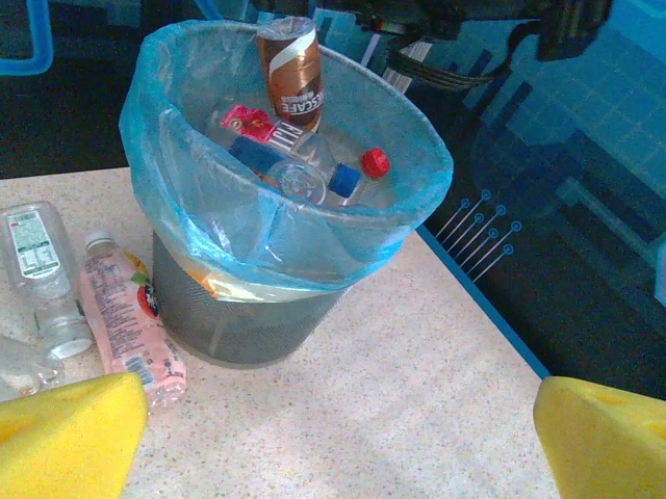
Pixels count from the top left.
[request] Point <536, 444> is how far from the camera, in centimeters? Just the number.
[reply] 55.6
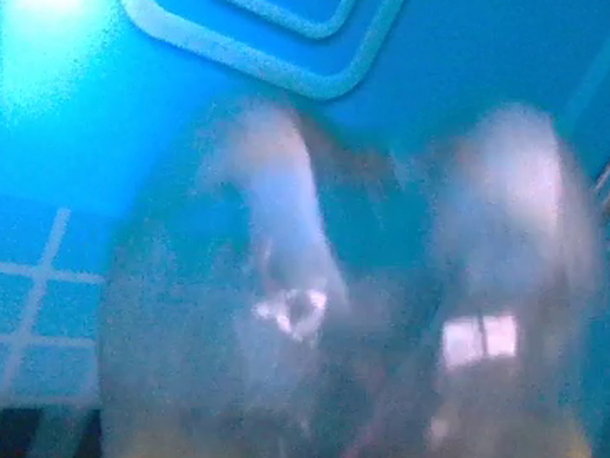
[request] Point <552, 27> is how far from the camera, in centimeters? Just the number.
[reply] 33.0
